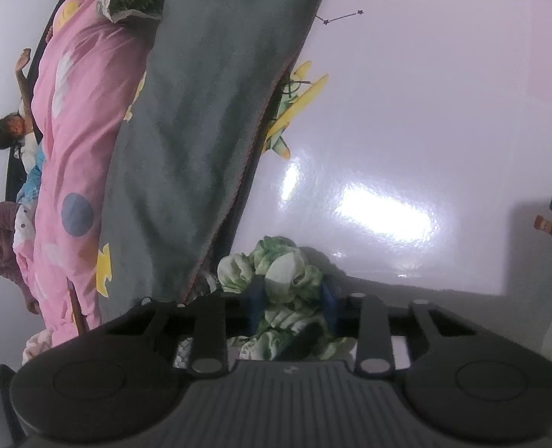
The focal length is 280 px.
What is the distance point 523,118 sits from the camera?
9.4 cm

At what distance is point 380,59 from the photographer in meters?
0.14

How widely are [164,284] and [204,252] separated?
0.04 metres

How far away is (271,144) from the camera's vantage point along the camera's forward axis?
0.19m

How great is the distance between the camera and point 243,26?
0.537 ft

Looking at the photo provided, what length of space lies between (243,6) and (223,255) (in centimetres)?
19.0

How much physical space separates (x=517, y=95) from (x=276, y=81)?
0.15m

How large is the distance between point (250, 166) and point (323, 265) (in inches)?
3.41

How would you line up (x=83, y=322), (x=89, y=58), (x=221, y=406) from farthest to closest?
1. (x=83, y=322)
2. (x=89, y=58)
3. (x=221, y=406)

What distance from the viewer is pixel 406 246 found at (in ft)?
0.45

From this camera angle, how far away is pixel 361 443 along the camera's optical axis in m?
0.04

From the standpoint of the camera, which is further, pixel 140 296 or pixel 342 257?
pixel 140 296

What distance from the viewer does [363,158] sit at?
0.15m

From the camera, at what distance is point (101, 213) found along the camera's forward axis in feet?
0.95

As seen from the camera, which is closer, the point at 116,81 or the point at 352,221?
the point at 352,221

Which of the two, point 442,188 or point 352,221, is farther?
point 352,221

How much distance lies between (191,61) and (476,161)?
195 mm

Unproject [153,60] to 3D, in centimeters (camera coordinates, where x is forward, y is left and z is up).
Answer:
(19.9, 10.8, 13.9)

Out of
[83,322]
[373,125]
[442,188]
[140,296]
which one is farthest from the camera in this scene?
[83,322]

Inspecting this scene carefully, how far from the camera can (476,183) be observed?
11.4 cm

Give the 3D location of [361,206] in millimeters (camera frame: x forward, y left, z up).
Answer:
(154, -48, 10)

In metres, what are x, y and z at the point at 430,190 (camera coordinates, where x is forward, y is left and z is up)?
(0.130, -0.078, 0.017)

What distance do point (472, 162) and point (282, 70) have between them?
0.439ft
